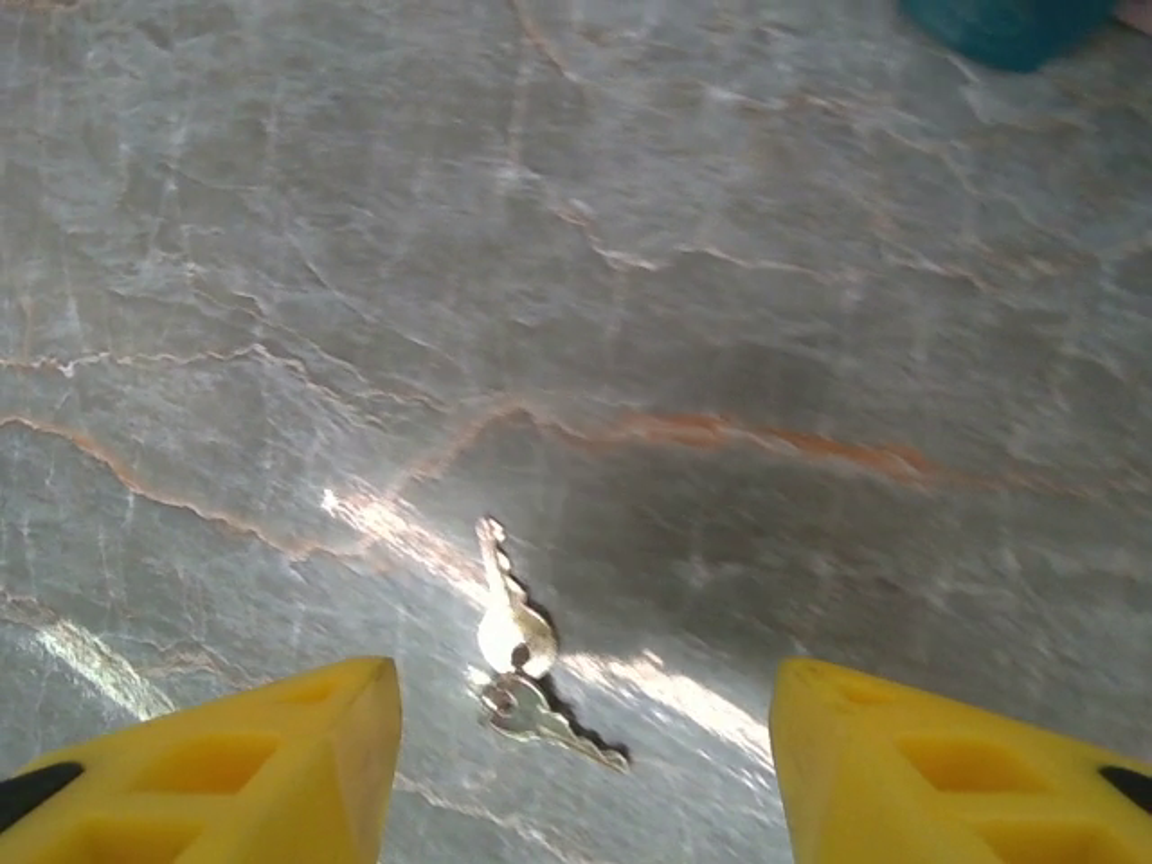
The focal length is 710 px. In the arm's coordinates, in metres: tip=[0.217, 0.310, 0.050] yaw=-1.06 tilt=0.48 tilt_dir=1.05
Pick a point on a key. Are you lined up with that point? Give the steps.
Key: at (517, 630)
Where the gripper would land: (635, 611)
Offset right in the image ≈ -0.023 m
Offset up in the image ≈ -0.006 m
Image right, in the arm's axes = (cos(yaw), sin(yaw)) = (cos(-1.06), sin(-1.06)) = (0.489, -0.872)
Image up, in the arm's axes = (-sin(yaw), cos(yaw)) = (0.872, 0.489)
Move = offset right × image right + offset up × image up = -0.023 × (0.489, -0.872) + (-0.006) × (0.872, 0.489) = (-0.016, 0.017) m
New position = tip + move = (0.217, 0.310) + (-0.016, 0.017) = (0.201, 0.327) m
Length of the move = √((-0.016)² + 0.017²) = 0.023 m
Lined up (within 0.02 m)? 0.023 ≥ 0.02, so no
